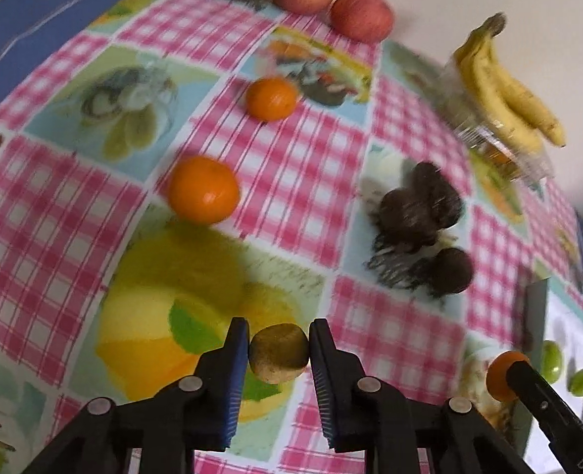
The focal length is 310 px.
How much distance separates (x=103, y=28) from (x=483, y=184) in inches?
16.50

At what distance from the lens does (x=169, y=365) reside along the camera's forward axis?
13.4 centimetres

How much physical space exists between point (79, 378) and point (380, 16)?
0.422m

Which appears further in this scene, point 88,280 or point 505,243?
point 505,243

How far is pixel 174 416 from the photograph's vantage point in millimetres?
60

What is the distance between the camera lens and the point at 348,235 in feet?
0.651

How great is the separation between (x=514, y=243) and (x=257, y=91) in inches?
11.62

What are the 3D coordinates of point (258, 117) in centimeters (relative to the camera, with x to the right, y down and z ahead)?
(-2.2, -8.3, 19.8)

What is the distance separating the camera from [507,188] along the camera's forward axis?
1.003ft

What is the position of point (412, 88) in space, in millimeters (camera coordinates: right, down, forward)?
(146, -177, 312)

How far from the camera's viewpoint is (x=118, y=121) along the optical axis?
6.74 inches

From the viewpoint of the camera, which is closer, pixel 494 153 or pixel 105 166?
pixel 105 166

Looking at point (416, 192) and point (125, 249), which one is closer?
point (125, 249)

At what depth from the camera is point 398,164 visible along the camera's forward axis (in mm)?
237

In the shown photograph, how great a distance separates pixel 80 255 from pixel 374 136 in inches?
9.11

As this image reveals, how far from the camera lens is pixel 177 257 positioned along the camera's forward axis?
15.5 cm

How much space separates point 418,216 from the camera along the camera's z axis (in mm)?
193
